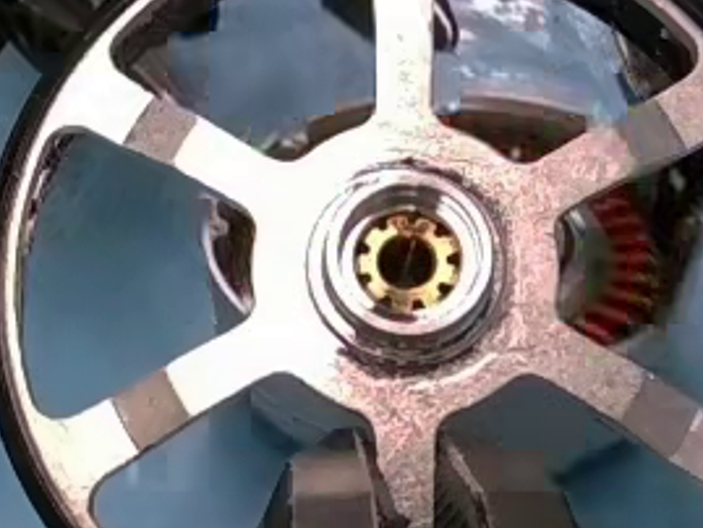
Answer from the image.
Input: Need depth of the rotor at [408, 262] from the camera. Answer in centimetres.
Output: ~10.1 cm
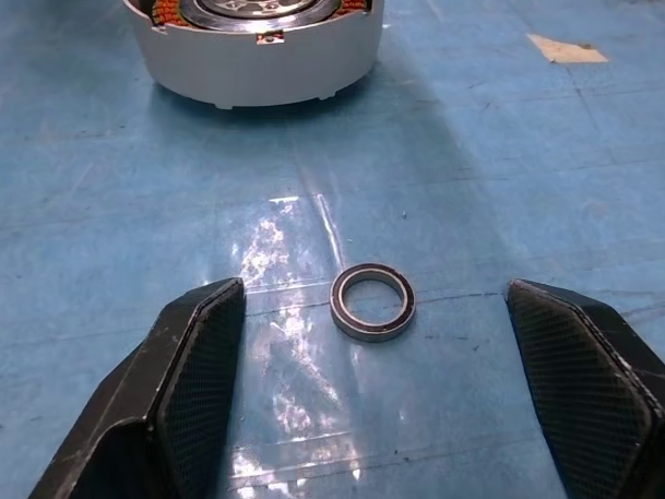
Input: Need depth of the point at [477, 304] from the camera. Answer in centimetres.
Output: ~10.4 cm
